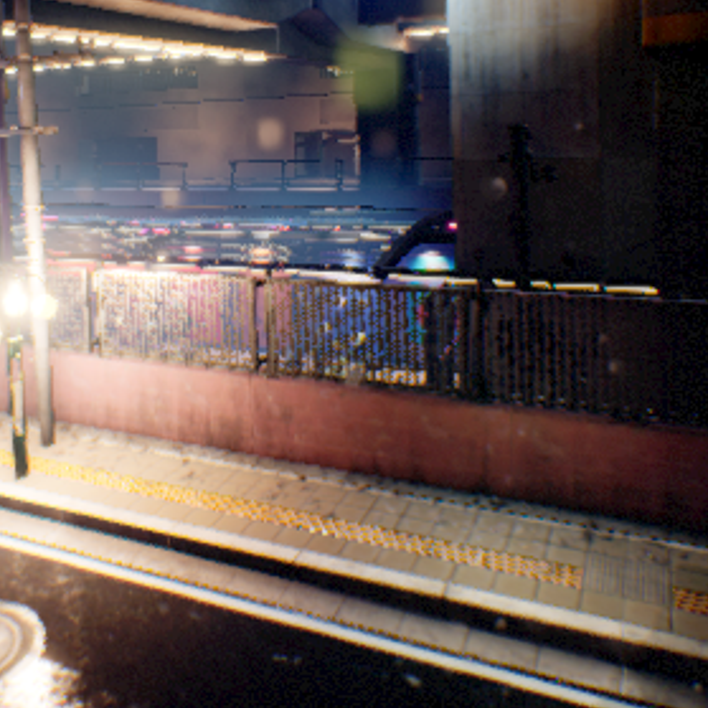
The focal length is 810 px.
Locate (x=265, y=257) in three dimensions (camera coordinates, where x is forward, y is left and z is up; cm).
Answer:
(3508, 391, 427)

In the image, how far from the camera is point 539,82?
61.0 ft

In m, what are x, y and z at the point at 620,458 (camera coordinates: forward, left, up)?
(9.04, -2.53, -0.89)

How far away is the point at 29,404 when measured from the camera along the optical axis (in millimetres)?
11522

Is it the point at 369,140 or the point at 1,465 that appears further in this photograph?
the point at 369,140

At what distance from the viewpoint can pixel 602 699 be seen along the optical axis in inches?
279

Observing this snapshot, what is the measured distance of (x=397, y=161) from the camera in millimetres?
32638

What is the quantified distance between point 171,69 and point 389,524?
2183 inches

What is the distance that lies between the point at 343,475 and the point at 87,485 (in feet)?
9.73

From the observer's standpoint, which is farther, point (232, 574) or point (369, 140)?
point (369, 140)

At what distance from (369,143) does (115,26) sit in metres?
24.7

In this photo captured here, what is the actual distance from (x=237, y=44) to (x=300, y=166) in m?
32.8

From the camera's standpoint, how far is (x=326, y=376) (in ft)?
32.2

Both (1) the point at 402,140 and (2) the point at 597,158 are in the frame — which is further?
(1) the point at 402,140

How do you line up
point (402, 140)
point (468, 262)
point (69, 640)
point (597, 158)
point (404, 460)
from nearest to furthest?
point (69, 640) < point (404, 460) < point (597, 158) < point (468, 262) < point (402, 140)

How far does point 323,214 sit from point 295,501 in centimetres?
1822

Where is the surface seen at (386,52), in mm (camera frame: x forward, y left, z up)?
(35732, -1555, 13743)

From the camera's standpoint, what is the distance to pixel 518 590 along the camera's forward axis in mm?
7989

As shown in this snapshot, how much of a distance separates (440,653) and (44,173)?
63144mm

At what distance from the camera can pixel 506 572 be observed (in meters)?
8.25

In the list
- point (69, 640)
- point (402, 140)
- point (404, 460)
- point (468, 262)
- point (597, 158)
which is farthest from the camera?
point (402, 140)

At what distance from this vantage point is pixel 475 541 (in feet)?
28.7

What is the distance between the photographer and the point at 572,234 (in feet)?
63.6
